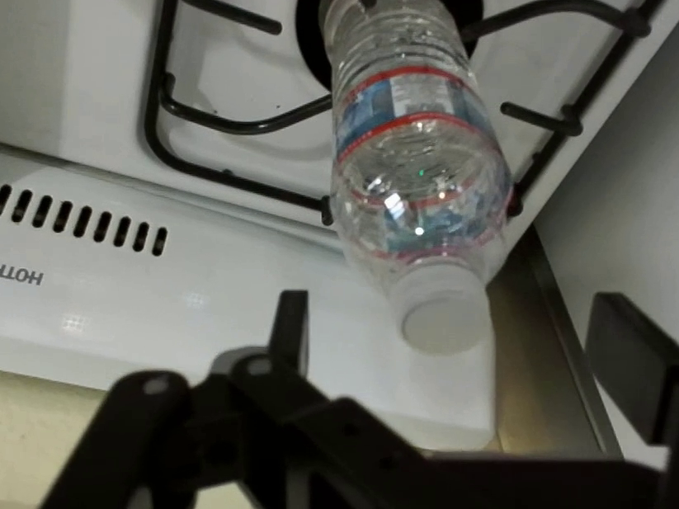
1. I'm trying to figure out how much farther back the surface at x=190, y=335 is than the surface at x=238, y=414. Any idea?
8.7 in farther.
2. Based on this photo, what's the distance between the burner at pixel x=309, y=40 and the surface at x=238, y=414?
Around 10.5 in, point to point.
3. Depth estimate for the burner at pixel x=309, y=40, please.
Roughly 13.1 in from the viewpoint.
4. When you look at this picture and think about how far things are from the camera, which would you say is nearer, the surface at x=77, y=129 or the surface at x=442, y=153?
The surface at x=442, y=153.
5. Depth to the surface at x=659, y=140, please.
14.6 in.
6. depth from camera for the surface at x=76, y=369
Roughly 12.7 in from the viewpoint.
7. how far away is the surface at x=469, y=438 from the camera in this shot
It's roughly 14.7 in from the lens.
